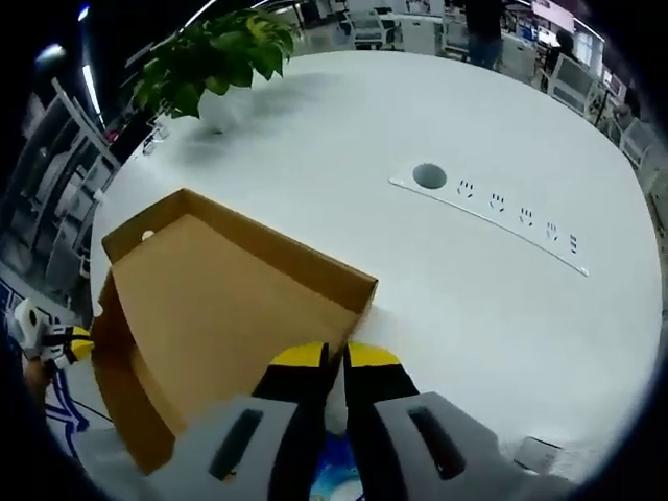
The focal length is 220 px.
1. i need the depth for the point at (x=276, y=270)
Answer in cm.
20.6
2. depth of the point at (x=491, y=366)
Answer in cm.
13.1
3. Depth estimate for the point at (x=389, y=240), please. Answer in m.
0.208
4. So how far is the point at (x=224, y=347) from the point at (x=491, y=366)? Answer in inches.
8.8
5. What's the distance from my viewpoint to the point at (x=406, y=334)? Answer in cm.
16.6
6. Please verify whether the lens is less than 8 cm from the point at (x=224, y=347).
No.
